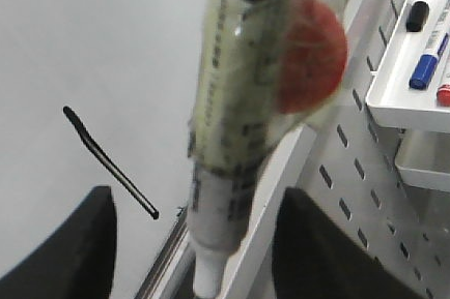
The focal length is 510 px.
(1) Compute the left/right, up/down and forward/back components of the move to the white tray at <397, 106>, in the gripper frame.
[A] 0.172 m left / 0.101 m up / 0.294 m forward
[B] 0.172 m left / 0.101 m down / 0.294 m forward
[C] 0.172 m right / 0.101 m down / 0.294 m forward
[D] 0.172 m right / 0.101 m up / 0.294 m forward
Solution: C
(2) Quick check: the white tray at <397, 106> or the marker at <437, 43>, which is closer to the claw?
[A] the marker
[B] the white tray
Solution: B
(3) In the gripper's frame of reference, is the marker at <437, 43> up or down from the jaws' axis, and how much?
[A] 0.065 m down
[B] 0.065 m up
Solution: A
